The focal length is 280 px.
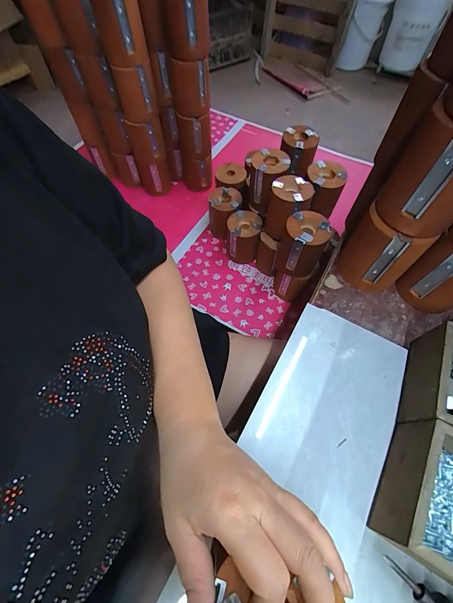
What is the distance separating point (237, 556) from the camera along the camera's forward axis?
0.491 feet

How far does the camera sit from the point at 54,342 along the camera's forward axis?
15.6 cm

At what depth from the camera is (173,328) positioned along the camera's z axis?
25.7 centimetres

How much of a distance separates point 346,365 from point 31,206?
1.058ft

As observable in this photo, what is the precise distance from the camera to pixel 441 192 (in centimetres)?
25.9

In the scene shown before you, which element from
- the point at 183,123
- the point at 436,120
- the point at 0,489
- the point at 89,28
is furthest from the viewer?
the point at 183,123

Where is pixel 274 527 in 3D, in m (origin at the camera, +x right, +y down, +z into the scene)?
(0.028, 0.130, 0.161)

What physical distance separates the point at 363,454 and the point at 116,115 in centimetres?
79.7

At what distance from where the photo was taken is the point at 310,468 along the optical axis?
272 millimetres

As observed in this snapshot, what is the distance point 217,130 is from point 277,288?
2.118ft

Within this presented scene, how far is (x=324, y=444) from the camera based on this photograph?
0.283m

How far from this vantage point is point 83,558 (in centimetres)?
16.8

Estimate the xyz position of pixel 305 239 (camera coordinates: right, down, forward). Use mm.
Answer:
(134, -105, 476)

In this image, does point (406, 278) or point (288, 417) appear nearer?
point (288, 417)

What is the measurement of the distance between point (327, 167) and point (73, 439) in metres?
0.615

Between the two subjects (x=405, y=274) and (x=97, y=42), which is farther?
(x=97, y=42)

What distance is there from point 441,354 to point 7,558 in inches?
13.76

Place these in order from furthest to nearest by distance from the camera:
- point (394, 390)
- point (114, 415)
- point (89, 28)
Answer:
point (89, 28) → point (394, 390) → point (114, 415)

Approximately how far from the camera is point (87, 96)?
644 mm

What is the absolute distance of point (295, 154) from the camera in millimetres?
628

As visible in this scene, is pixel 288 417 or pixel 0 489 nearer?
pixel 0 489

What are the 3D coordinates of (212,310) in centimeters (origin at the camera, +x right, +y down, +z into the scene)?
(-3.2, 2.0, 62.7)

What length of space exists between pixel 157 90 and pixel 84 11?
165 millimetres
